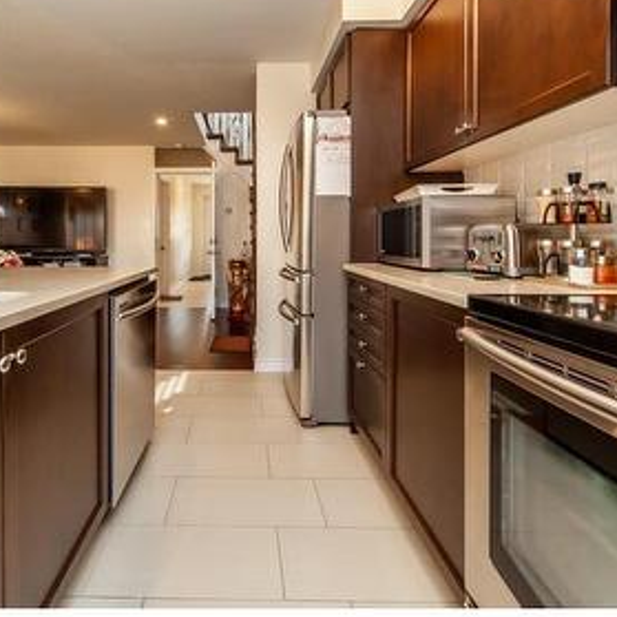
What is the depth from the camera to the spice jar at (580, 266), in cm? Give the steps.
Edge pixels: (580, 246), (580, 286)
True size parallel to the image plane ≈ 12.0 cm
Size in the image = 286 - 246 = 40 px
Focal length ≈ 510 px
Distance = focal length × true size / size in the image = 510 × 12.0 / 40 = 153.0 cm
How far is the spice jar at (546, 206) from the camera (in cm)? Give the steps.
Edge pixels: (546, 188), (546, 224)
True size parallel to the image plane ≈ 12.6 cm
Size in the image = 224 - 188 = 36 px
Distance = focal length × true size / size in the image = 510 × 12.6 / 36 = 178.5 cm
